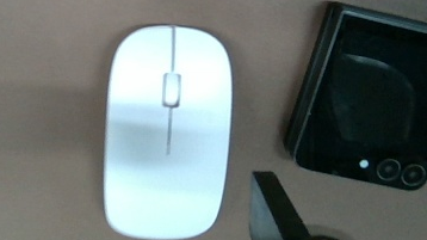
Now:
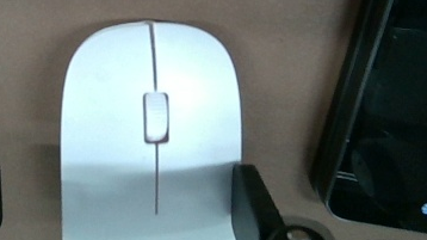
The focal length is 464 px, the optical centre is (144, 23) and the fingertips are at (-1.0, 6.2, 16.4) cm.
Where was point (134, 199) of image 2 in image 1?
[153, 142]
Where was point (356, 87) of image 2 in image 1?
[316, 78]
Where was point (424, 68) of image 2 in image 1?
[362, 67]
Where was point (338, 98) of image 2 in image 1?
[304, 85]
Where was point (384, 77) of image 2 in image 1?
[335, 71]
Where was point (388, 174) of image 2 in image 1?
[336, 138]
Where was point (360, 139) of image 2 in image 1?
[318, 113]
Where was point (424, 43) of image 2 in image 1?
[363, 51]
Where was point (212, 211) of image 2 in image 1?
[207, 157]
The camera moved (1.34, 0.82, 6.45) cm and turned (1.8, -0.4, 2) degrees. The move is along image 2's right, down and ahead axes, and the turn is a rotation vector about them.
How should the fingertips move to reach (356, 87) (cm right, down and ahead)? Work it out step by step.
Same point in image 1: (316, 78)
Lens distortion: small
Without the rotation = (316, 78) rotated by (-1.8, 0.4, -2) degrees = (322, 87)
Parallax in x = 322 - 356 = -34 px
Pixels from centre = 322 - 144 = 178 px
Depth = (focal length × move right - pixels from centre × move ahead) / parallax = (464 × 1.34 - 178 × 6.45) / (-34) = (621.76 - 1148.1) / (-34) = -526.34 / (-34) = 15.5 cm
Right of the camera = (x - centre x) × depth / focal length = (356 - 144) × 15.5 / 464 = 7.1 cm
Down from the camera = (y - centre y) × depth / focal length = (87 - 23) × 15.5 / 464 = 2.1 cm
From the fingertips = (right, down, depth) - fingertips = (7.1, 2.1, 15.5) - (-1.0, 6.2, 16.4) = (8.1, -4.1, -0.9) cm
Between the fingers? no
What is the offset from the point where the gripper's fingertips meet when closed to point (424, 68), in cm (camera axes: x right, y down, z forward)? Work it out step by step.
Same point in image 1: (362, 67)
Lens distortion: small
Without the rotation = (362, 67) rotated by (-1.8, 0.4, -2) degrees = (368, 74)
Parallax in x = 368 - 424 = -56 px
Pixels from centre = 368 - 144 = 224 px
Depth = (focal length × move right - pixels from centre × move ahead) / parallax = (464 × 1.34 - 224 × 6.45) / (-56) = (621.76 - 1444.8) / (-56) = -823.04 / (-56) = 14.7 cm
Right of the camera = (x - centre x) × depth / focal length = (424 - 144) × 14.7 / 464 = 8.9 cm
Down from the camera = (y - centre y) × depth / focal length = (68 - 23) × 14.7 / 464 = 1.4 cm
From the fingertips = (right, down, depth) - fingertips = (8.9, 1.4, 14.7) - (-1.0, 6.2, 16.4) = (9.9, -4.8, -1.7) cm
Between the fingers? no
